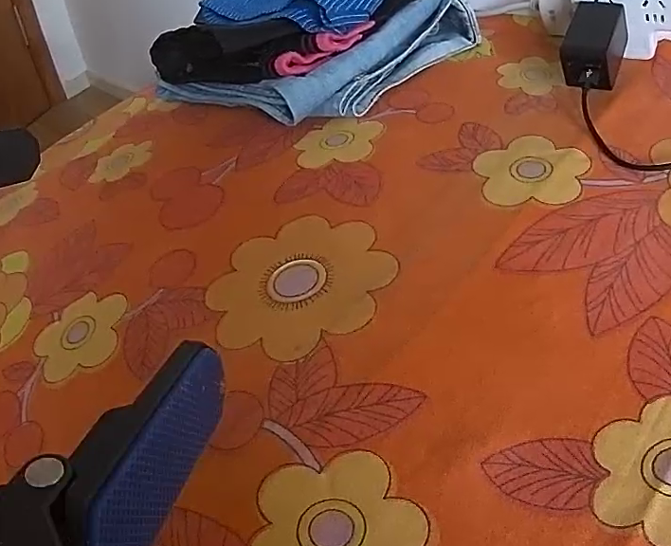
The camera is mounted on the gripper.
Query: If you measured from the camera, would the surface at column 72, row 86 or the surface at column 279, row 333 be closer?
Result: The surface at column 279, row 333.
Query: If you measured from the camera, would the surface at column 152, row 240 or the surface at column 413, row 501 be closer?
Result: The surface at column 413, row 501.
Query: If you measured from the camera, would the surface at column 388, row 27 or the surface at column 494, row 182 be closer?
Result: The surface at column 494, row 182.
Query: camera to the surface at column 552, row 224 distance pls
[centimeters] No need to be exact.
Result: 31 cm.
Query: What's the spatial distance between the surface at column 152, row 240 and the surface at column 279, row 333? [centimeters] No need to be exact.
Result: 14 cm.
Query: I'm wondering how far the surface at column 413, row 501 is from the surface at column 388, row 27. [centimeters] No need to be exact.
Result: 37 cm.
